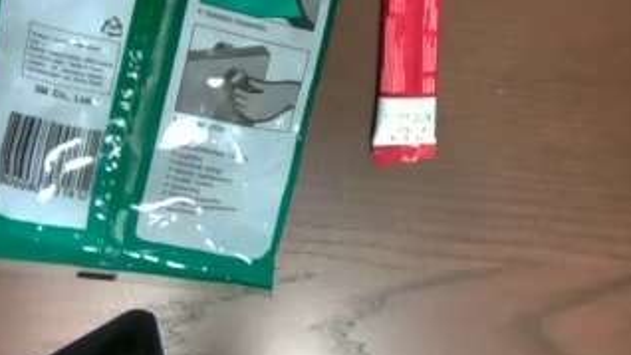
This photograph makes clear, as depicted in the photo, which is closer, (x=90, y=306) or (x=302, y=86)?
(x=302, y=86)

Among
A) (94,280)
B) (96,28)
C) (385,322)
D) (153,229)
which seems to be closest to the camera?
(96,28)

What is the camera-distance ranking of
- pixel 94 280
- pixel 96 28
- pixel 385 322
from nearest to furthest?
pixel 96 28 → pixel 94 280 → pixel 385 322

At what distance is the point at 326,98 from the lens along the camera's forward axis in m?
0.312

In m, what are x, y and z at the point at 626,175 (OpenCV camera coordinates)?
(0.177, 0.000, 0.347)

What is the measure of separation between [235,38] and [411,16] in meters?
0.081

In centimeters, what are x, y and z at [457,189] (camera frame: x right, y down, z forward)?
(7.5, 0.6, 33.5)

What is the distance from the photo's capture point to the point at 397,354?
359 mm

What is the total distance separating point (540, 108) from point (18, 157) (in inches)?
9.60

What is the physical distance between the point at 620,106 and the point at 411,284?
15.1cm

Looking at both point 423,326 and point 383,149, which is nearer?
point 383,149

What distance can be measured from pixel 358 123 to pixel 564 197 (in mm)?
126

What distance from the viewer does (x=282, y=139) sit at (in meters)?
0.301

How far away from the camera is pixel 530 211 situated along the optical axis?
1.132 feet

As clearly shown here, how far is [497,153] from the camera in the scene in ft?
1.090

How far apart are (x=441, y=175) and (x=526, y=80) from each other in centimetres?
6.7

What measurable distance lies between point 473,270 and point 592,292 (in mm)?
80

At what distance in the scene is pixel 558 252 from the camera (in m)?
0.355

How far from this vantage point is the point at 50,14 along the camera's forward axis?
27.3 cm

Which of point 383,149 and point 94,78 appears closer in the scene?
point 94,78

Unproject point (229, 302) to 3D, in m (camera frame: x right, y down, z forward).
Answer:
(-0.041, 0.061, 0.336)

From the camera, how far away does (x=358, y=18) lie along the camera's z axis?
0.992 feet

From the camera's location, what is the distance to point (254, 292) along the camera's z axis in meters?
0.337
